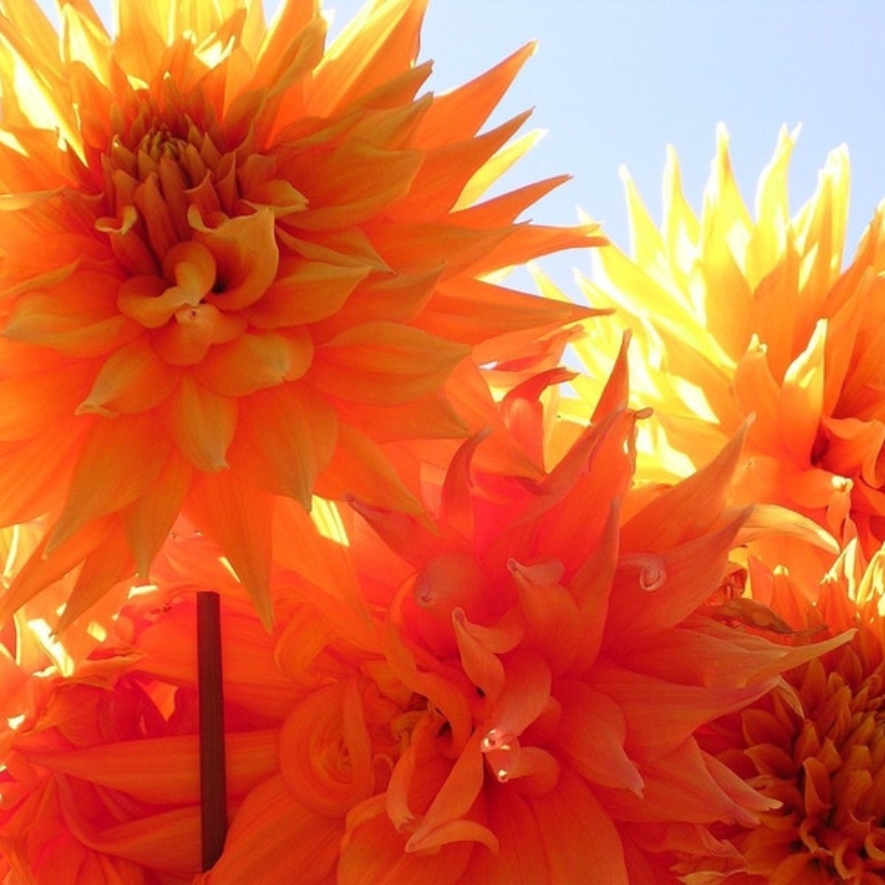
Looking at the picture, what's the actual width of the vertical stake at pixel (211, 726)? I need it in inches. Digits only.
0.3

What's the layered petal rosette at pixel (515, 676)'s width? I need it in inches. Digits only.
8.2

